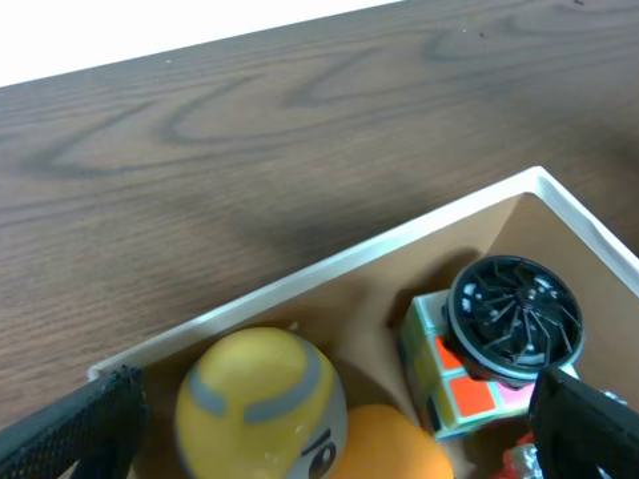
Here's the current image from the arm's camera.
Identify the one closer to the camera: pixel <408, 453> or pixel <246, 377>.

Pixel <246, 377>

Identify the one closer to the camera: pixel <101, 326> or pixel <378, 249>.

Pixel <378, 249>

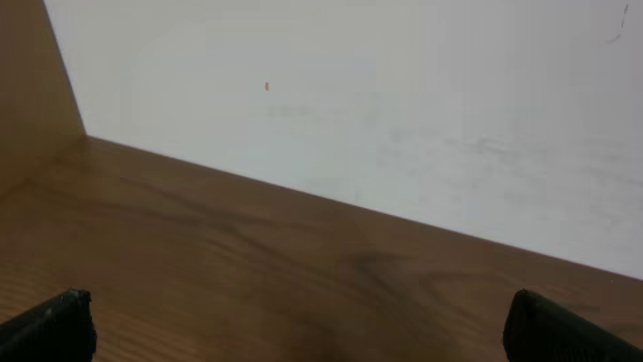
Identify the one closer to the camera: pixel <627, 48> or pixel <634, 246>.

Pixel <627, 48>

Identify the one closer to the camera: pixel <154, 182> or pixel <494, 198>.

Pixel <494, 198>

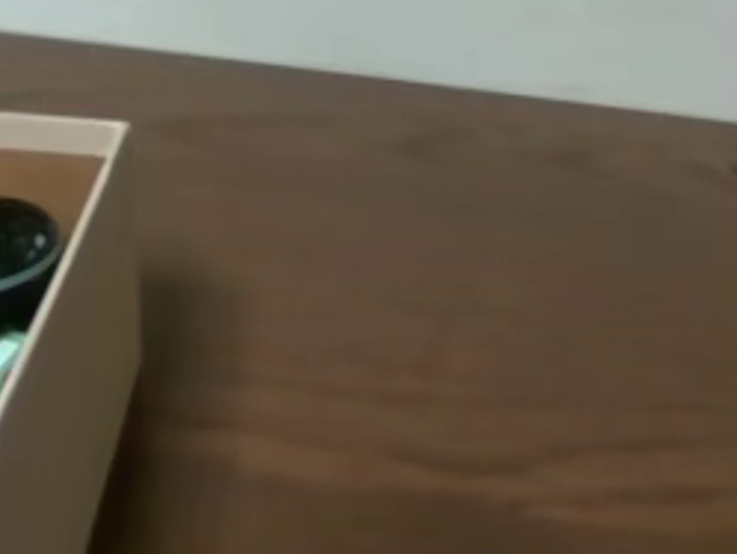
Identify the one closer to the camera: pixel <463, 223> or pixel <602, 122>.

Pixel <463, 223>

Identify the one closer to the camera: pixel <667, 149> or pixel <344, 389>.

Pixel <344, 389>

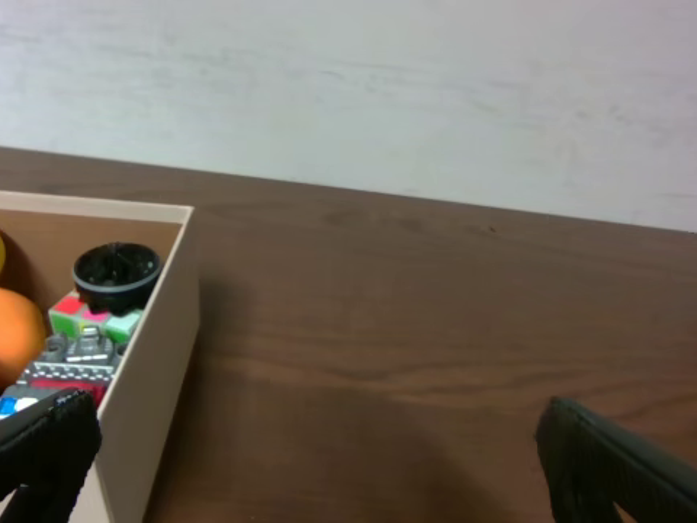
Identify the one closer to the camera: pixel <606, 379> or pixel <224, 82>.

Pixel <606, 379>

Identify the one closer to the camera: pixel <491, 345> or pixel <503, 247>.

Pixel <491, 345>

